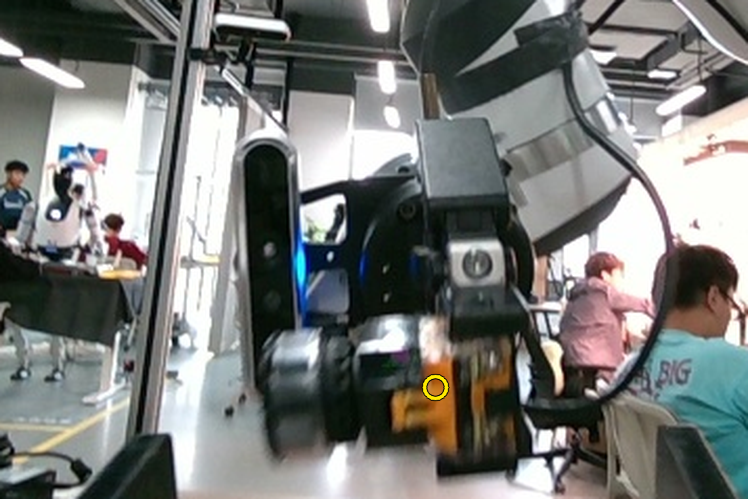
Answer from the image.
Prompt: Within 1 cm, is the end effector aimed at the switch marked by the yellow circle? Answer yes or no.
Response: no

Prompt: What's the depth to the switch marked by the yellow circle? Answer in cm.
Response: 27.2 cm

